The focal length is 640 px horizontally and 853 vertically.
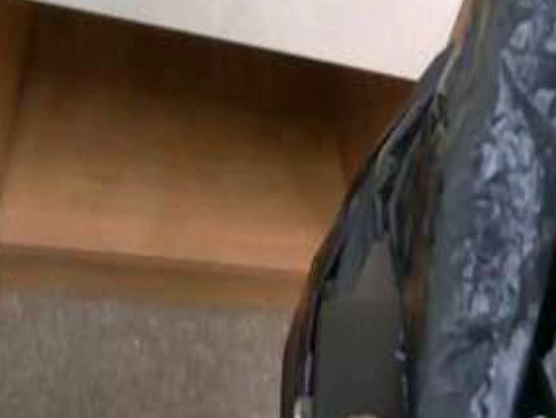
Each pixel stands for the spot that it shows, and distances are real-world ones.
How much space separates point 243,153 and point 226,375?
199mm

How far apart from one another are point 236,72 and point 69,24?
0.659 ft

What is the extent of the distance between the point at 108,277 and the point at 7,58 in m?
0.18

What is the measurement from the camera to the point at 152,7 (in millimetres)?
497

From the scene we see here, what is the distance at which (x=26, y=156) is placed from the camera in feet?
2.29

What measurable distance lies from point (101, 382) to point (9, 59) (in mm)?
252

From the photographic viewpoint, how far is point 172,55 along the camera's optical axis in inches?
32.56

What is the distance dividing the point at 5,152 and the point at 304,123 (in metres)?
0.34

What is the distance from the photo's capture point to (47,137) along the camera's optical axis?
0.72m

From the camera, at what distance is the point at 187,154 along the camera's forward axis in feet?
2.47

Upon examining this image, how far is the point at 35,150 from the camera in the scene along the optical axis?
0.71 meters

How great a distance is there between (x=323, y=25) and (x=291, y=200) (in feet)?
0.84

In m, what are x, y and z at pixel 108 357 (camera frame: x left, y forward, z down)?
(0.173, 0.679, 0.116)

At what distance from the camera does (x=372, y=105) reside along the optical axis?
69.2 cm

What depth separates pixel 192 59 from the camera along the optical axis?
2.719ft

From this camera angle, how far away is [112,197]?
698 millimetres

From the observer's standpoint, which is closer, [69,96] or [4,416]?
[4,416]

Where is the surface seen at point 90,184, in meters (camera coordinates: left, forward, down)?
(0.194, 0.701, -0.018)

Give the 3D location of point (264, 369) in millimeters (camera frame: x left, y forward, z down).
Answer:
(14, 711, 134)
